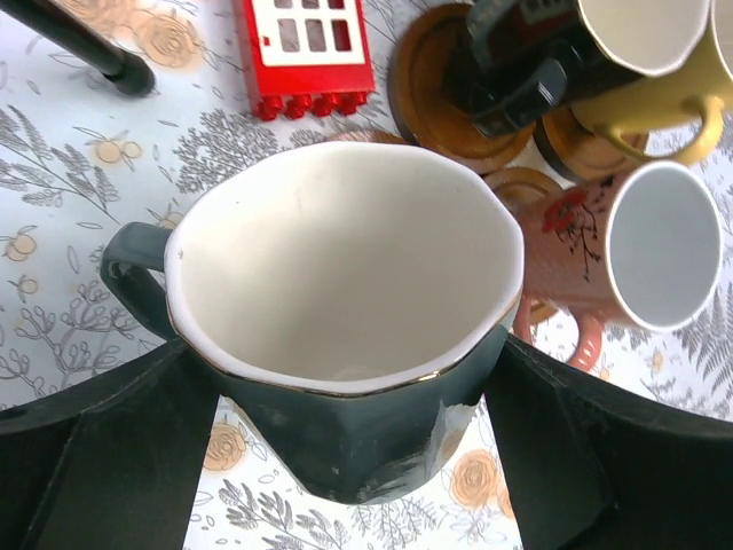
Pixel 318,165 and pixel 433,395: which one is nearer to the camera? pixel 433,395
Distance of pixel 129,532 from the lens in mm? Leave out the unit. 86
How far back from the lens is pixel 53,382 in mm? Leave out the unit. 220
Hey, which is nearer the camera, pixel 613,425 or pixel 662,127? pixel 613,425
